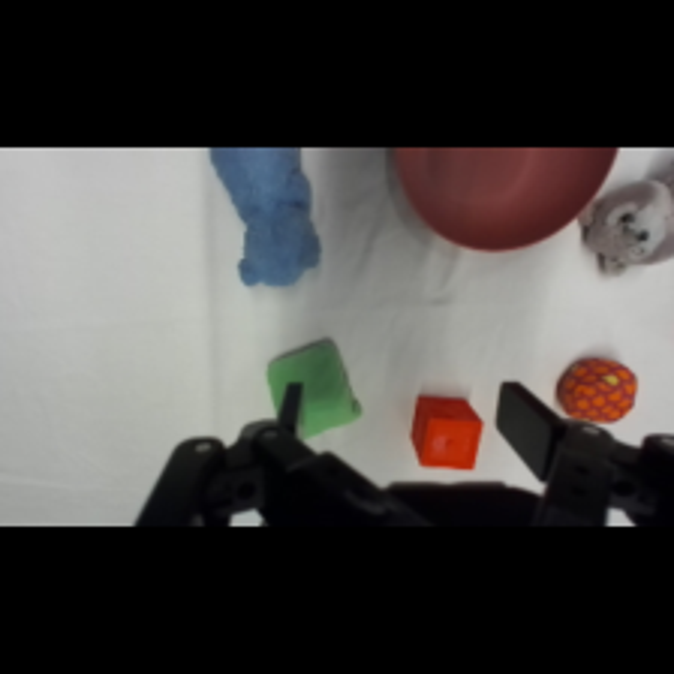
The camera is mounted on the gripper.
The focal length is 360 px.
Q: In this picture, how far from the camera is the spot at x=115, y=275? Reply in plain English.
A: Roughly 37.9 cm.
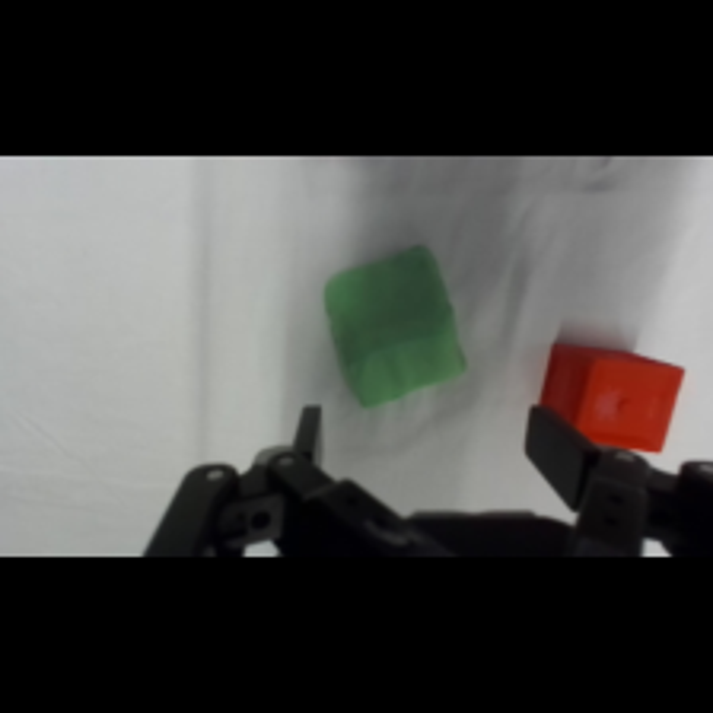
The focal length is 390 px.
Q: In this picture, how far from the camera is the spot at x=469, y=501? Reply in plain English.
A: Roughly 30.8 cm.
